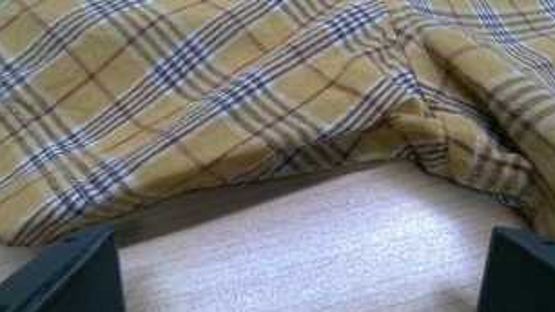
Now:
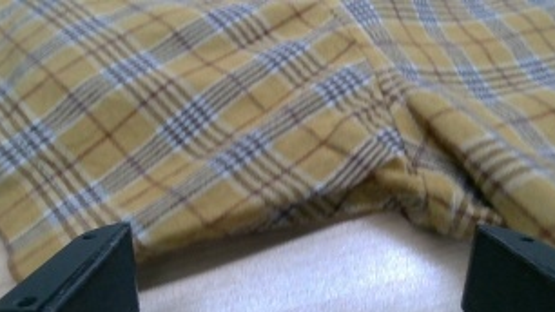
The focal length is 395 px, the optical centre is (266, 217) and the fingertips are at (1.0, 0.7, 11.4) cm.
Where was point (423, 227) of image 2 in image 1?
[441, 177]
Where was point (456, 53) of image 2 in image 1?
out of view
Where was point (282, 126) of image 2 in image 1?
[285, 64]
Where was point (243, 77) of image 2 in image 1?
[242, 14]
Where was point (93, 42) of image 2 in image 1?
out of view
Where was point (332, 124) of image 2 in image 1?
[341, 64]
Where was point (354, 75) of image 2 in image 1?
[365, 12]
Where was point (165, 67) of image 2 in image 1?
[155, 2]
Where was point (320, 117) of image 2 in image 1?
[327, 56]
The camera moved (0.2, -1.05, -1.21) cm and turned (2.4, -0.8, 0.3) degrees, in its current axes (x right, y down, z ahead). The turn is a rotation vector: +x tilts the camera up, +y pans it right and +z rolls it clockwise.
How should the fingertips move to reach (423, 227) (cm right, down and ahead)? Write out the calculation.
Same point in image 1: (441, 177)
Lens distortion: small
Corrected for the turn = (441, 177) rotated by (-2.4, 0.8, -0.3) degrees = (447, 193)
Disparity in y = 193 - 227 = -34 px
Pixels from centre = 193 - 217 = -24 px
Depth = (focal length * move down - pixels from centre * move ahead) / disparity = (395 * (-1.05) - (-24) * (-1.21)) / (-34) = (-414.75 - 29.04) / (-34) = -443.79 / (-34) = 13.1 cm
Right of the camera = (x - centre x) * depth / focal length = (423 - 266) * 13.1 / 395 = 5.2 cm
Down from the camera = (y - centre y) * depth / focal length = (227 - 217) * 13.1 / 395 = 0.3 cm
Offset = (right, down, depth) - fingertips = (5.2, 0.3, 13.1) - (1.0, 0.7, 11.4) = (4.2, -0.4, 1.7) cm
Between the fingers? no
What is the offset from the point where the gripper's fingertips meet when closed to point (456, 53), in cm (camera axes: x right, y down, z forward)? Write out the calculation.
Same point in image 1: out of view, so can't triangulate
Depth ~ 16.0 cm
Right of the camera = (x - centre x) * depth / focal length = (456 - 266) * 16.0 / 395 = 7.7 cm
Down from the camera = (y - centre y) * depth / focal length = (53 - 217) * 16.0 / 395 = -6.6 cm
Offset = (right, down, depth) - fingertips = (7.7, -6.6, 16.0) - (1.0, 0.7, 11.4) = (6.7, -7.3, 4.6) cm
Between the fingers? no
